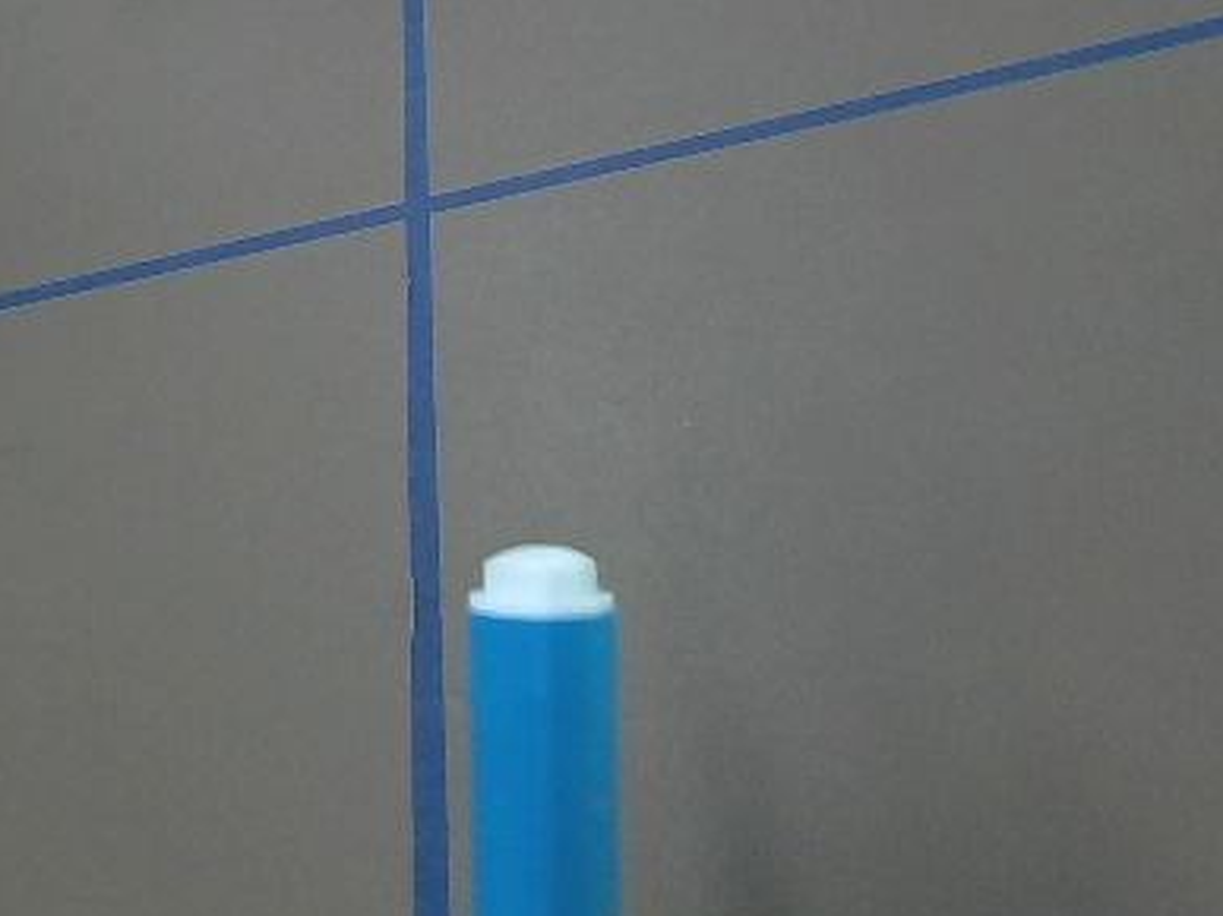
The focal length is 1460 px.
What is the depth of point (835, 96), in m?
0.59
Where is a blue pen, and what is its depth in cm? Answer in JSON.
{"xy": [545, 810], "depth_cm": 20.2}
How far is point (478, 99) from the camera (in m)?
0.66
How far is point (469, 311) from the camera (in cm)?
55.5
